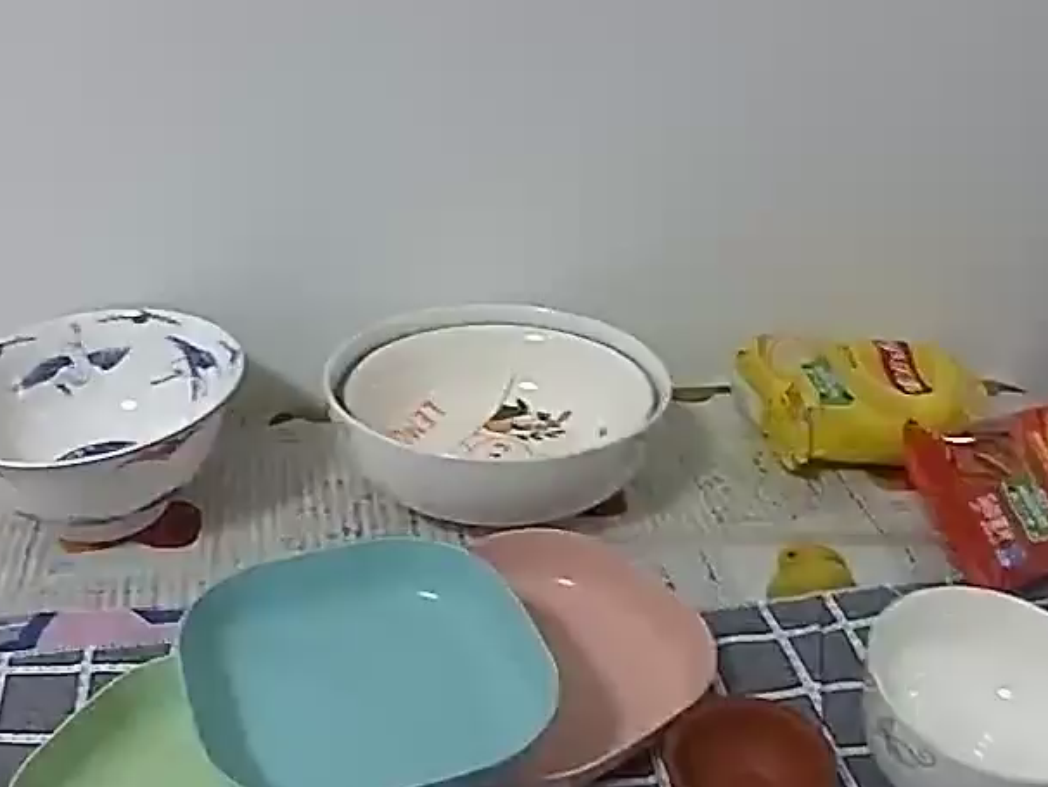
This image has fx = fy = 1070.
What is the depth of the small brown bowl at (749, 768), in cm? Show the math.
True size ≈ 6.9 cm
Edges: (668, 768), (834, 768)
Size in the image = 834 − 668 = 166 px
Depth = focal length × true size ÷ size in the image = 1070 × 6.9 ÷ 166 = 44.5 cm
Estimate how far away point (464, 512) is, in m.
0.556
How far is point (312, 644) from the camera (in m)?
0.455
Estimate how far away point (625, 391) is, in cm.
63.5
